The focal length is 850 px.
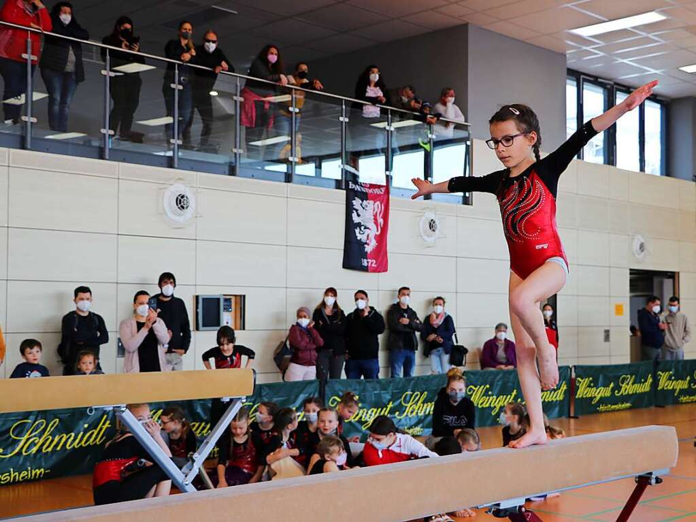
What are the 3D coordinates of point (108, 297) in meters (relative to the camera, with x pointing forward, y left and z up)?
(11.59, 3.28, -0.50)

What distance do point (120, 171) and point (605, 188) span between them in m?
12.4

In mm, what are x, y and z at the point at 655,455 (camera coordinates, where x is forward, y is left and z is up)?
(4824, -1755, -1111)

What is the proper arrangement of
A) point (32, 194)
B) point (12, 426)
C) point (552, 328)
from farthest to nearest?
point (552, 328) → point (32, 194) → point (12, 426)

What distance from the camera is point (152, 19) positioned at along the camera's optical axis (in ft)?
53.5

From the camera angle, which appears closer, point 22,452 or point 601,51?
point 22,452

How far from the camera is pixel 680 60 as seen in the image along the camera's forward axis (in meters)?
19.9

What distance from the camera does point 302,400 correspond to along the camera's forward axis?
35.4ft

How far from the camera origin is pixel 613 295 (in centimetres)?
2005

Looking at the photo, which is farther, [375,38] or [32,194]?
[375,38]

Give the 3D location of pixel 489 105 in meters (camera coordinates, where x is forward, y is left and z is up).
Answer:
(17.28, -2.89, 3.19)

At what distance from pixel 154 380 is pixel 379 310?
8772mm

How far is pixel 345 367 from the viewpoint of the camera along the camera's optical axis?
13.6m

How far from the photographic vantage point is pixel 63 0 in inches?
528

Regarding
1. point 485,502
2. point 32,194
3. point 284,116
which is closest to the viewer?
point 485,502

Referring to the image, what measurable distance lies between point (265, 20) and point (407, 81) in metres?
3.26

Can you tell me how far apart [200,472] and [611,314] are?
14265 mm

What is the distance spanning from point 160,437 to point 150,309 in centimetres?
361

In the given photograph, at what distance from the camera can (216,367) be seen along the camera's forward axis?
10.7 meters

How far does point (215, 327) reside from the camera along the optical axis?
1263 cm

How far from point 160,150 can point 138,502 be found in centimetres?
942

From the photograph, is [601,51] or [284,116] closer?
[284,116]

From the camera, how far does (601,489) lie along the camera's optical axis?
362 inches
